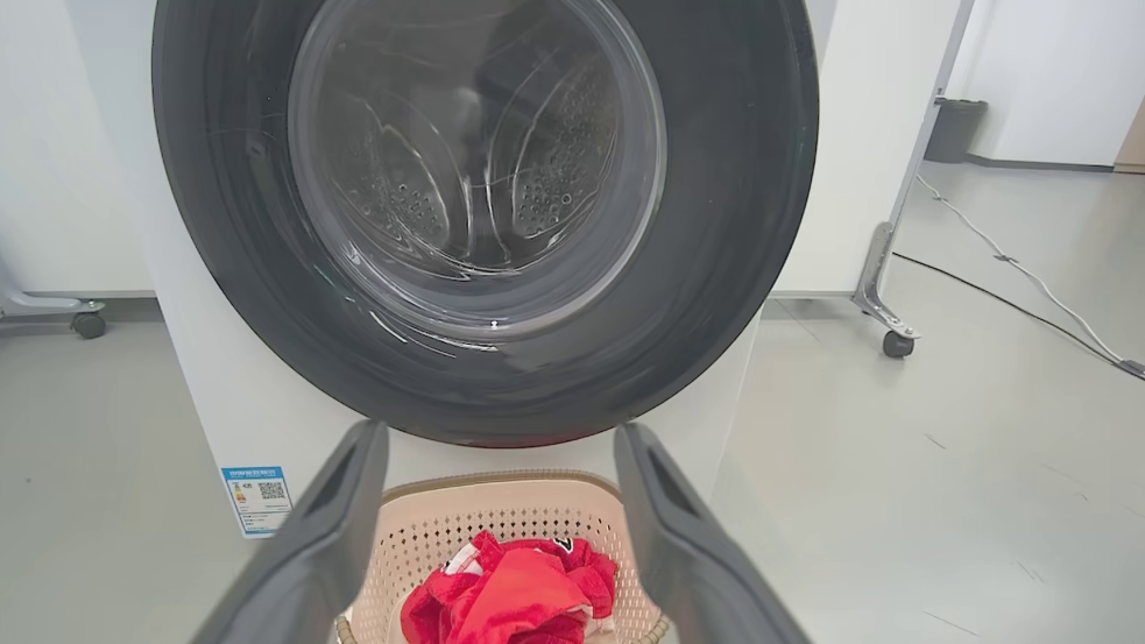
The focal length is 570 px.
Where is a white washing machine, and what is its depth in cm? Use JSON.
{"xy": [467, 135], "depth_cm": 51.1}
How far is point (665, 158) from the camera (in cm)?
45.9
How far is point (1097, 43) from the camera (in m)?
2.433
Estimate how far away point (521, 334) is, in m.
0.540
